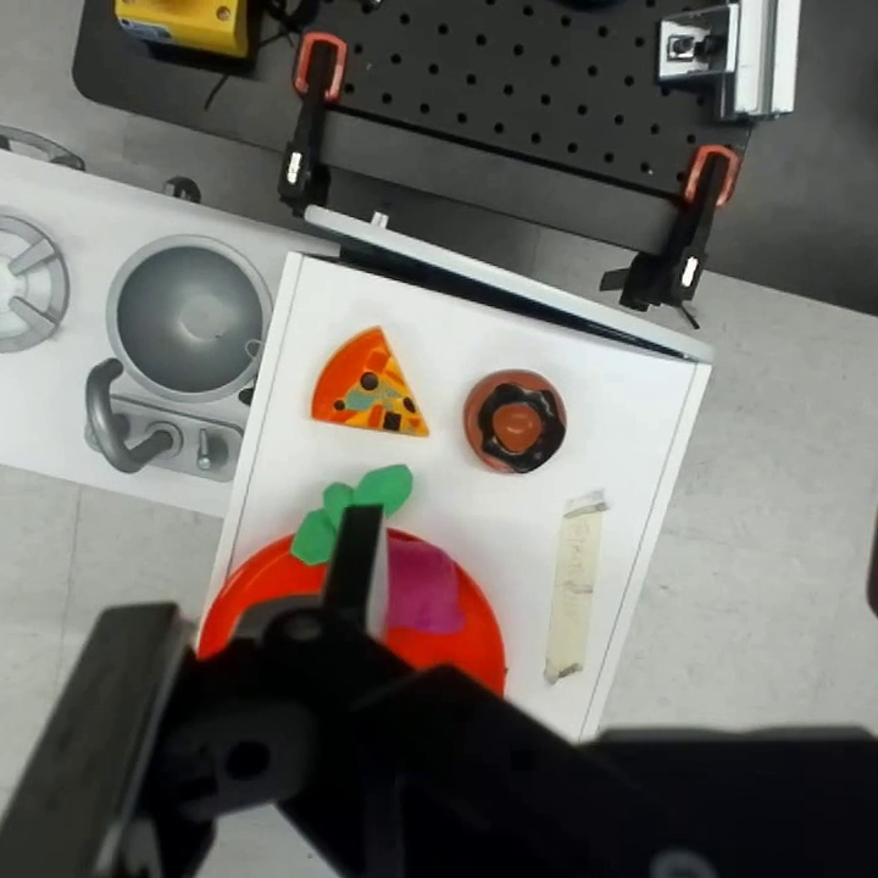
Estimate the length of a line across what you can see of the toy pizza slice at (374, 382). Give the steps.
Physical size: about 5.6 cm
Endpoints: (368, 428), (382, 331)
Size in the image = sqrt((382 - 368)^2 + (428 - 331)^2) = 98 px
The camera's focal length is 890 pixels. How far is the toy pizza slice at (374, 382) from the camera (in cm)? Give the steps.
Depth = focal length * physical size / size in the image = 890 * 5.6 / 98 = 50.9 cm
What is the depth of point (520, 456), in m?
0.509
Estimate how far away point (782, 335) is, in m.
1.401
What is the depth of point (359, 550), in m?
0.136
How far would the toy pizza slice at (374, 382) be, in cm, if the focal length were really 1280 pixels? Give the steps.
Depth = focal length * physical size / size in the image = 1280 * 5.6 / 98 = 73.1 cm
